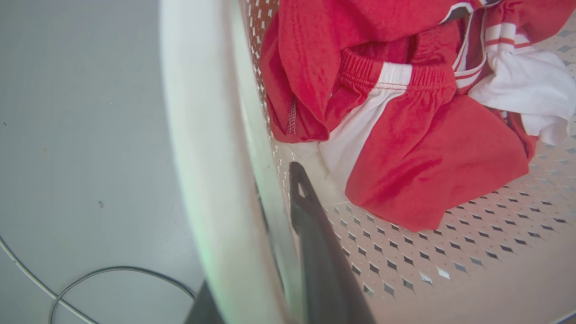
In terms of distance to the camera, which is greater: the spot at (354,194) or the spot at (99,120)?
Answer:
The spot at (99,120) is further away.
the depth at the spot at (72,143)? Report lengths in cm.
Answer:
40.3 centimeters.
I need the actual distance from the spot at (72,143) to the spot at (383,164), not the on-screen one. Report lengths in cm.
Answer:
Just about 53.7 centimeters.
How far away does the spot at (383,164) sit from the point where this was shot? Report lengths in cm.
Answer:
Close to 19.5 centimeters.
